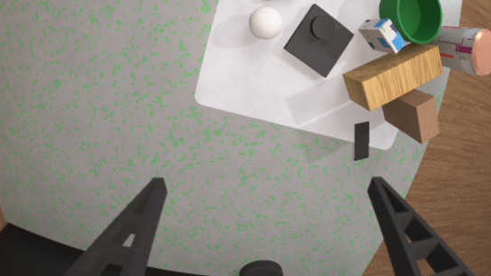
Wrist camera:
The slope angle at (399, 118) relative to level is 90 deg.
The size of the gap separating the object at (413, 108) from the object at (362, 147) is 29mm.
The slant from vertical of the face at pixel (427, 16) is 4 deg.
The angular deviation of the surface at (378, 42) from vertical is 0 deg.
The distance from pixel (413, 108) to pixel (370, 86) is 64mm.
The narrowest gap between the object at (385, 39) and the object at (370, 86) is 15mm.
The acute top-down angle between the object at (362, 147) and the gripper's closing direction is 81 deg.
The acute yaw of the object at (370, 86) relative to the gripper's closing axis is 24 deg.
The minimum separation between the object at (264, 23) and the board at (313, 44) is 21mm.
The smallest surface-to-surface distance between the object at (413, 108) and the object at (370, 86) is 4mm.
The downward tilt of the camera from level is 67 deg.
